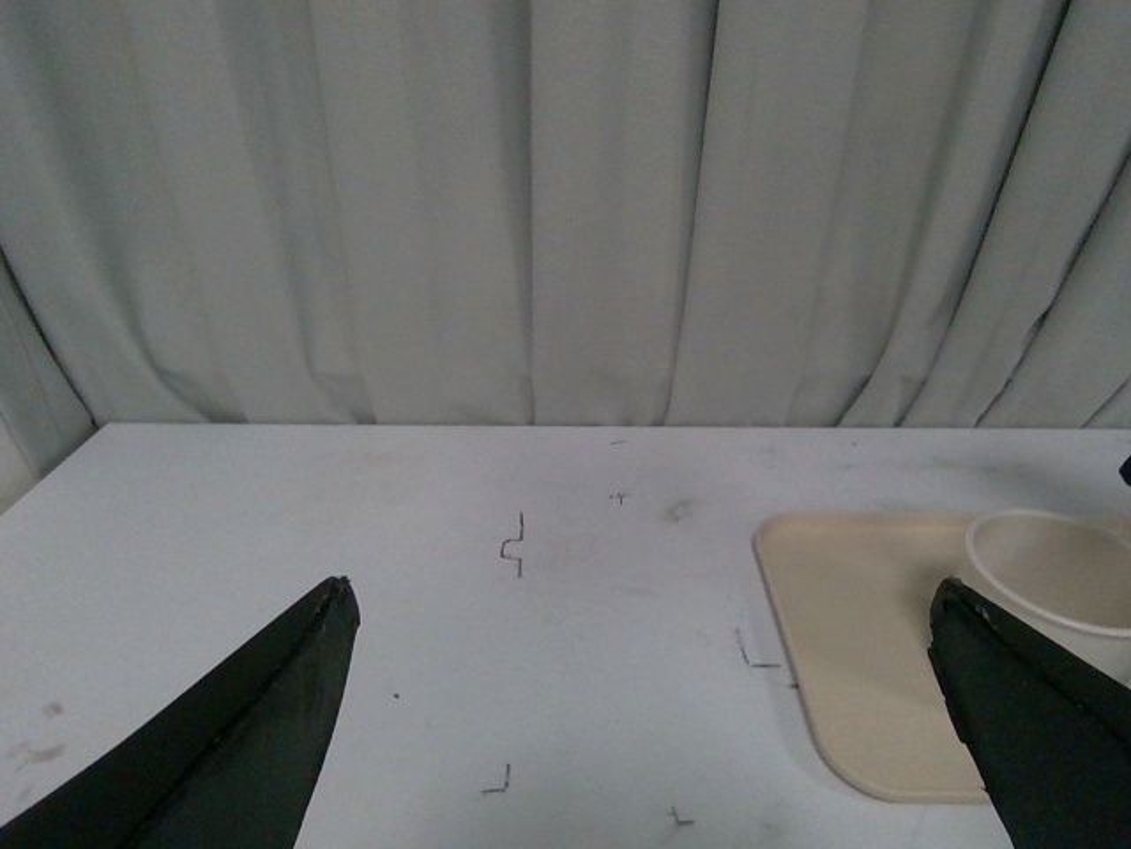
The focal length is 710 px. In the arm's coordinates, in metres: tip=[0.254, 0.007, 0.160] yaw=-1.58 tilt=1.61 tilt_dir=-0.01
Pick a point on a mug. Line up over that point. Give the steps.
Mug: pixel (1061, 566)
Going straight down, the gripper lands: below the picture
Offset right in the picture ≈ 0.266 m
Offset up in the picture ≈ 0.224 m
Picture right, in the arm's axes = (cos(yaw), sin(yaw)) = (cos(-1.58), sin(-1.58)) = (-0.009, -1.000)
Picture up, in the arm's axes = (-sin(yaw), cos(yaw)) = (1.000, -0.009)
Move = offset right × picture right + offset up × picture up = 0.266 × (-0.009, -1.000) + 0.224 × (1.000, -0.009) = (0.222, -0.268) m
New position = tip + move = (0.254, 0.007) + (0.222, -0.268) = (0.476, -0.261) m
Distance to move = √(0.222² + (-0.268)²) = 0.348 m
Lined up before the move (within 0.02 m)? 0.348 ≥ 0.02, so no
